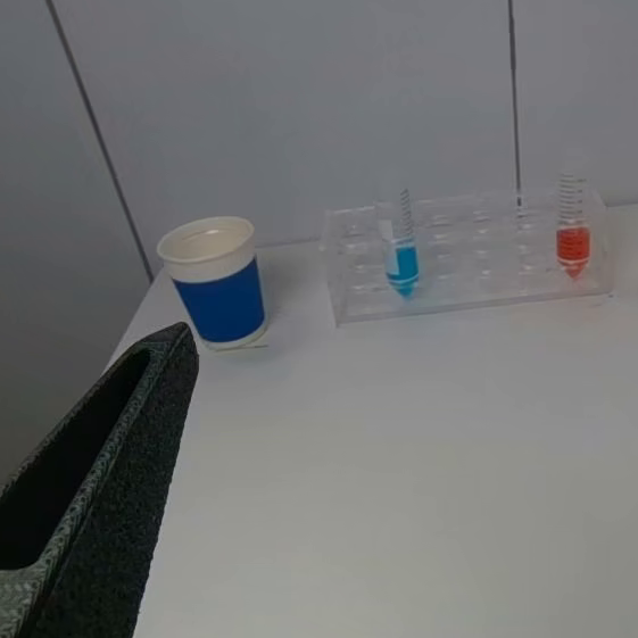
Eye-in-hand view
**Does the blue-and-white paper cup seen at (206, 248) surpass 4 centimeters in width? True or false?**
true

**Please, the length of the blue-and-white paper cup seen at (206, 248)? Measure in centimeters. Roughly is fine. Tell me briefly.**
I'd guess 11 centimeters.

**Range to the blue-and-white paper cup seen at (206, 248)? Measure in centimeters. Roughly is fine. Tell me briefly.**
The camera is 63 centimeters from the blue-and-white paper cup seen at (206, 248).

